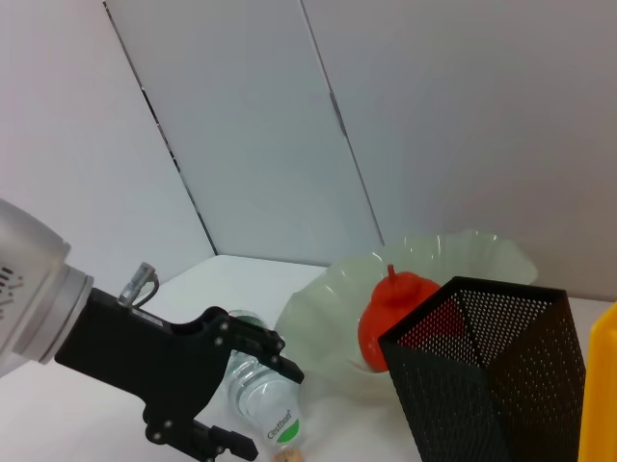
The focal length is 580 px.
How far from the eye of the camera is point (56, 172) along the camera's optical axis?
827mm

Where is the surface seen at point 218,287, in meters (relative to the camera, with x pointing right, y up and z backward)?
(-0.137, -0.078, -0.829)

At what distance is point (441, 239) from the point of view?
0.569m

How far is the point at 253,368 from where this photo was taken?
17.42 inches

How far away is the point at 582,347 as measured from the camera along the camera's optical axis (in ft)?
1.426

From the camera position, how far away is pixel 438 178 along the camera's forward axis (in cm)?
55.0

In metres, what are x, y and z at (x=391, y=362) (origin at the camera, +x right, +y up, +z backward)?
(0.041, -0.070, -0.313)

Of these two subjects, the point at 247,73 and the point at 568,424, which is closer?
the point at 568,424

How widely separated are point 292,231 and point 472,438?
51.2 cm

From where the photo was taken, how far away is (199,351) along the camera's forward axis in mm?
333

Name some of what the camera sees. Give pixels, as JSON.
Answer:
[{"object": "clear green-labelled bottle", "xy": [265, 407]}]

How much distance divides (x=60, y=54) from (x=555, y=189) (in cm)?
68.4

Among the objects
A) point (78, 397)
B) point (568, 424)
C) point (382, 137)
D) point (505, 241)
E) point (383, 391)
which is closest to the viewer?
point (568, 424)

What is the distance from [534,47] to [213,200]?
0.579 metres

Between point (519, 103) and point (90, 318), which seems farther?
point (519, 103)

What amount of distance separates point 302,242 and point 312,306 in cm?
23.7

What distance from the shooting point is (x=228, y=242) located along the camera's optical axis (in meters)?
0.935

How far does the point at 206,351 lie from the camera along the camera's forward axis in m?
0.334
